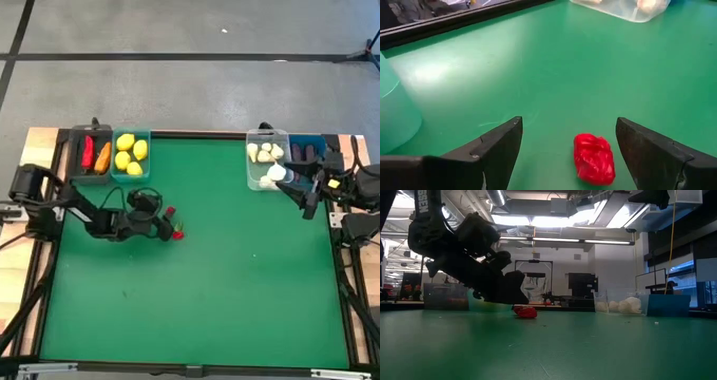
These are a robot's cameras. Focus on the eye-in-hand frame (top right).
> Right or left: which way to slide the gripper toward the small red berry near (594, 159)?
I'm going with right.
